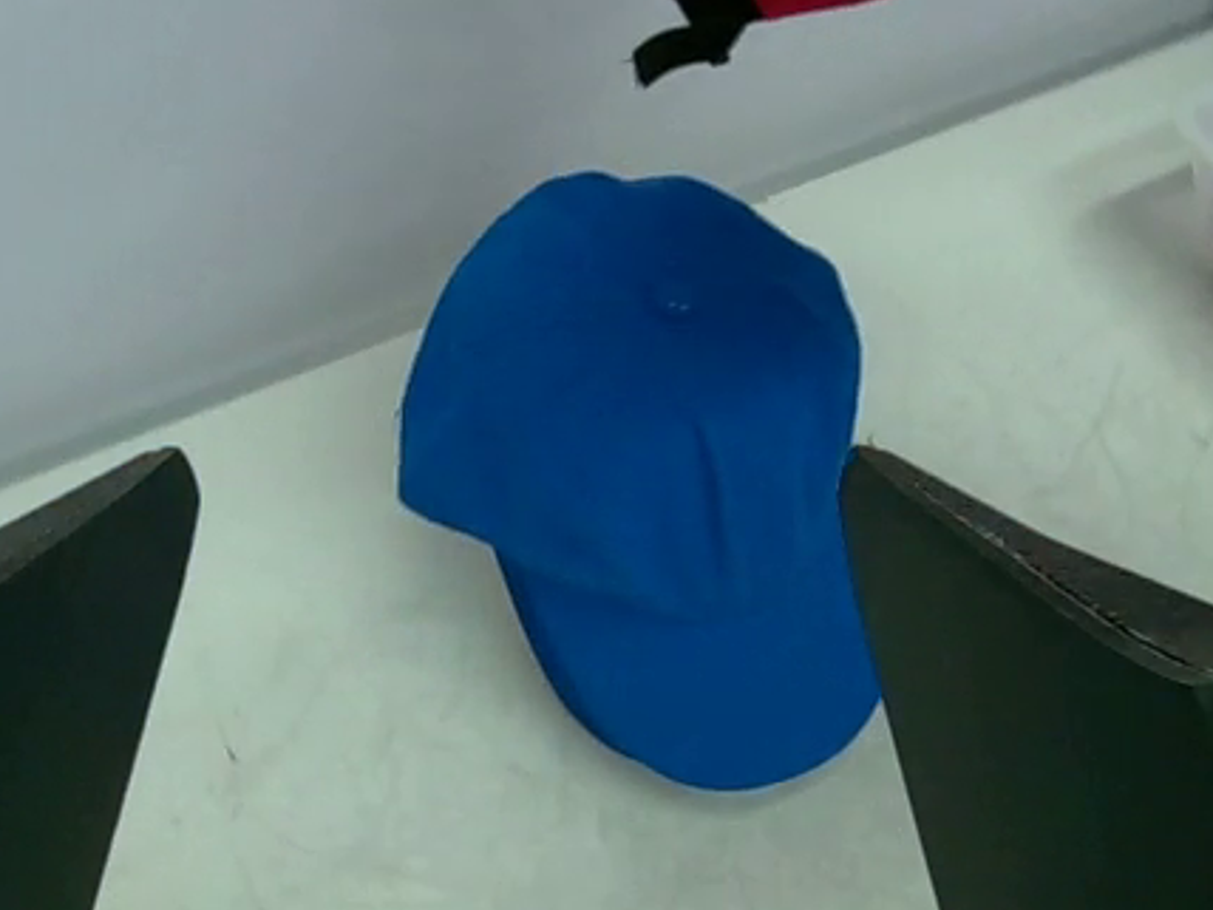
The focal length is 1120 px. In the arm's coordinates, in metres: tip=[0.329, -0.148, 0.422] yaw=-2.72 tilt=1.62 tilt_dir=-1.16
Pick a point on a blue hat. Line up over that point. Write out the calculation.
Blue hat: at (636, 384)
Spot straight below the gripper: below the image
Offset right in the image ≈ 0.020 m
Offset up in the image ≈ 0.173 m
Image right, in the arm's axes = (cos(yaw), sin(yaw)) = (cos(-2.72), sin(-2.72)) = (-0.912, -0.409)
Image up, in the arm's axes = (-sin(yaw), cos(yaw)) = (0.409, -0.912)
Move = offset right · image right + offset up · image up = 0.020 · (-0.912, -0.409) + 0.173 · (0.409, -0.912) = (0.053, -0.166) m
New position = tip + move = (0.329, -0.148) + (0.053, -0.166) = (0.382, -0.314) m
Distance to move = √(0.053² + (-0.166)²) = 0.174 m
Already lined up (within 0.02 m)? 0.174 ≥ 0.02, so no
